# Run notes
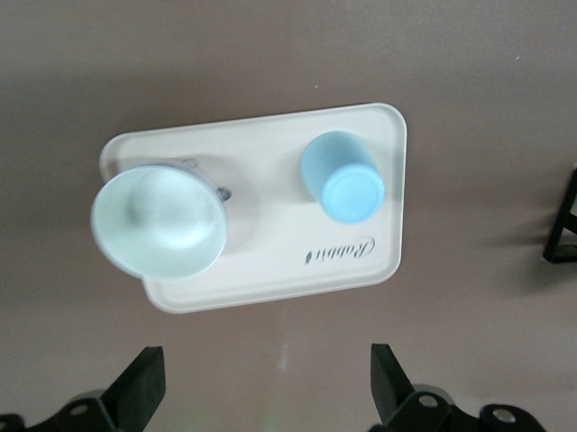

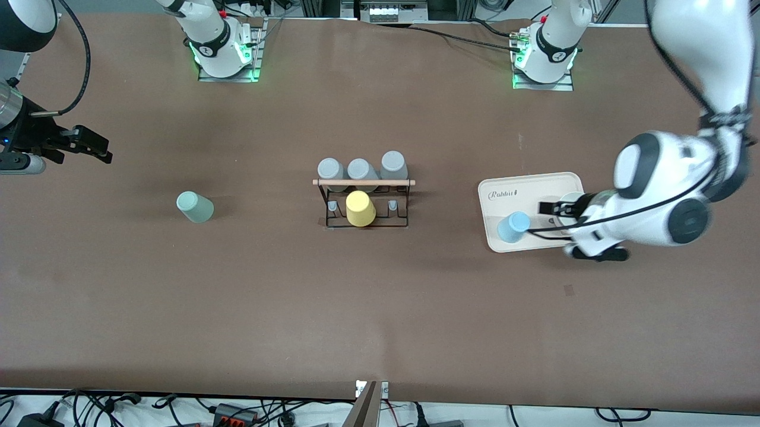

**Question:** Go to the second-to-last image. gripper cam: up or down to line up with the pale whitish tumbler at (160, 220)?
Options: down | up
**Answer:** up

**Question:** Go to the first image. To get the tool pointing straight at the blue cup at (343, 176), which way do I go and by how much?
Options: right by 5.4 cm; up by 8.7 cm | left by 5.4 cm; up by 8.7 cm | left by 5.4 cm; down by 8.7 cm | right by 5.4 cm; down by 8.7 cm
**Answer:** right by 5.4 cm; up by 8.7 cm

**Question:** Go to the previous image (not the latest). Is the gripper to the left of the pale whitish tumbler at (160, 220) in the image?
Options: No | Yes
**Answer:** No

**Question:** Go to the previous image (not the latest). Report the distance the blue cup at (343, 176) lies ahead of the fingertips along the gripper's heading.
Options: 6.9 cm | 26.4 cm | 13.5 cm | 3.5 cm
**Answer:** 13.5 cm

